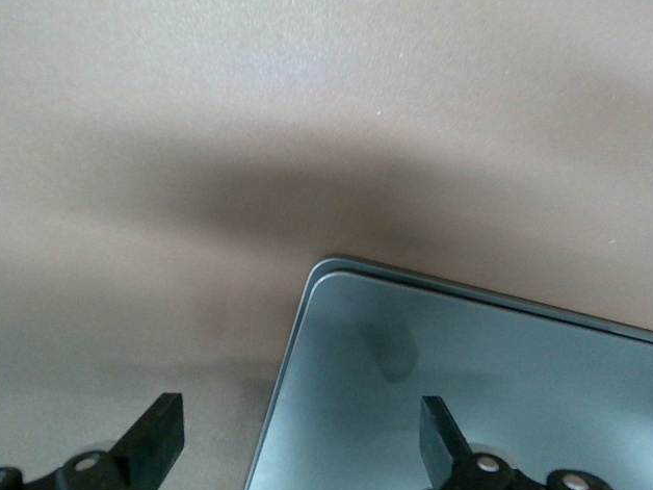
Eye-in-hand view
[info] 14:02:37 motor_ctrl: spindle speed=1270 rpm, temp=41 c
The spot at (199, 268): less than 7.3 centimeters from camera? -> no
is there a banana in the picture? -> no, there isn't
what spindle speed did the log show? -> 1270 rpm
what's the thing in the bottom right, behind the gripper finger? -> it's a flat, shiny grey object with a rounded corner and a raised rim, maybe a tray.
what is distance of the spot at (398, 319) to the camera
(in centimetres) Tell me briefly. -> About 15.3 centimeters.
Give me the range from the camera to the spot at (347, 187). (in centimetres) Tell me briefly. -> Looks like 13.9 centimeters.
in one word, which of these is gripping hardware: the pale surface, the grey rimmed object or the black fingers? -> fingers
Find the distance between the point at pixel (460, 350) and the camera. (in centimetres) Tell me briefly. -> It's roughly 16.0 centimeters from the lens.
